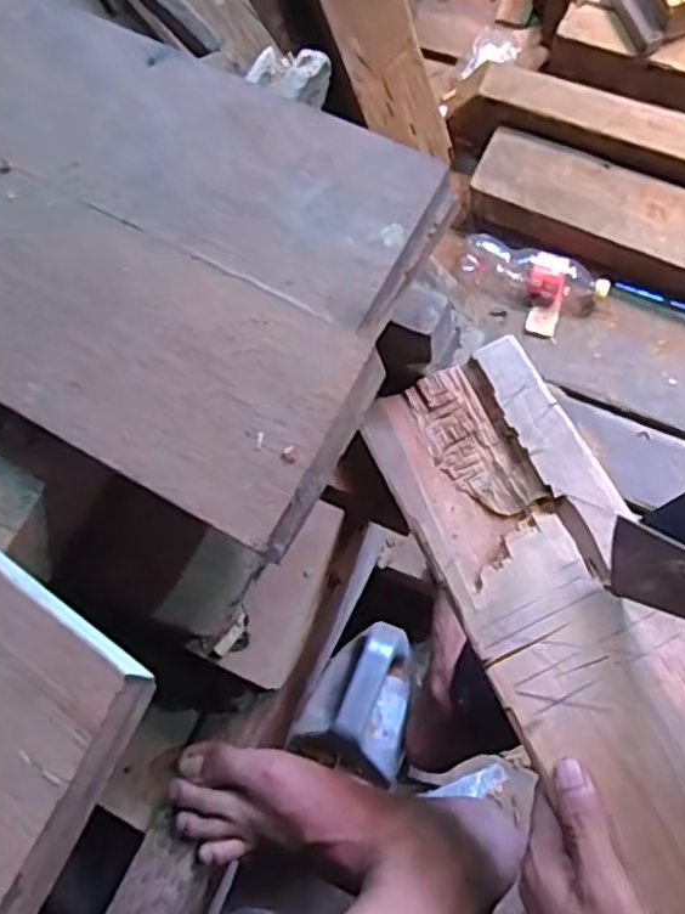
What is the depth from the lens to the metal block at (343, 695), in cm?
74.9
